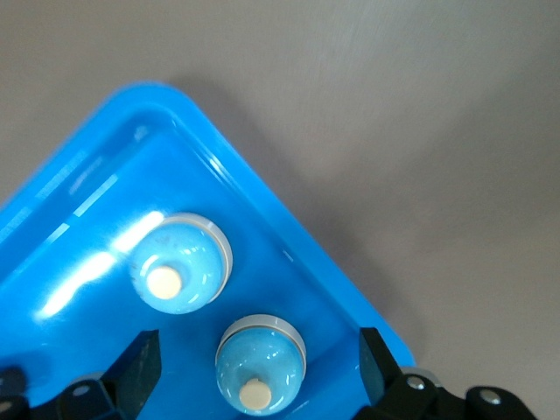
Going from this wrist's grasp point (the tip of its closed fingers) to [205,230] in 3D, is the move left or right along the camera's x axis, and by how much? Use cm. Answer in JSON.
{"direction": "left", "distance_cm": 3.7}

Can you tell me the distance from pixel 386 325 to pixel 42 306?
0.798 ft

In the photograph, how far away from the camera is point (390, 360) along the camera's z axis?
0.119 meters

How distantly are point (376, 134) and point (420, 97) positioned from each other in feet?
0.114

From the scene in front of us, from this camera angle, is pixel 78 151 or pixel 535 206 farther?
pixel 535 206

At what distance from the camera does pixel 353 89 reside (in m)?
0.213

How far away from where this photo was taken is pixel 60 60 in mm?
217

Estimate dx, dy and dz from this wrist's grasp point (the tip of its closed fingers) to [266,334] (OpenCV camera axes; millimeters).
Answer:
(1, 21, 56)

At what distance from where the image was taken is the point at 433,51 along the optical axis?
20.7 centimetres

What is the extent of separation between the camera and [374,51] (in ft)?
0.683

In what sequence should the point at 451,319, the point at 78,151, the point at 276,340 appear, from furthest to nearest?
the point at 451,319
the point at 276,340
the point at 78,151

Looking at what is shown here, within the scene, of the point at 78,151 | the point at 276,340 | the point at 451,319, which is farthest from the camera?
the point at 451,319

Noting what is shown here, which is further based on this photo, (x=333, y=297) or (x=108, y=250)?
(x=108, y=250)

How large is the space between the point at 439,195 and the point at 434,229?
23mm

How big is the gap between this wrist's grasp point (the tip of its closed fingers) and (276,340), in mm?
60

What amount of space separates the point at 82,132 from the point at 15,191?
9.3 cm

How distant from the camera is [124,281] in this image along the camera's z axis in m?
0.241

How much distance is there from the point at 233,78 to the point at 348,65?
0.240ft

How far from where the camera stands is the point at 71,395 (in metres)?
0.101

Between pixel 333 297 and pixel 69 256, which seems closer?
pixel 333 297

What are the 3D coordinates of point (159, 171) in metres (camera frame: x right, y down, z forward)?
(-0.081, -0.027, 0.224)

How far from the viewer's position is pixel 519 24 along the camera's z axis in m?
0.202

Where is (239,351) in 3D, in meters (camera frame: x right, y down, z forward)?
(-0.027, 0.089, 0.215)

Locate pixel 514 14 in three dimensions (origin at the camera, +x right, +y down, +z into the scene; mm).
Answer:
(139, -118, 201)

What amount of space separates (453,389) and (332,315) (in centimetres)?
10.9

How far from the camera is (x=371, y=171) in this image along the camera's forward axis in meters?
0.222

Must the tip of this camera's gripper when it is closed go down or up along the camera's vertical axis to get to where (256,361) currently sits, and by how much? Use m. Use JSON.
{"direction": "down", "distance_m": 0.034}
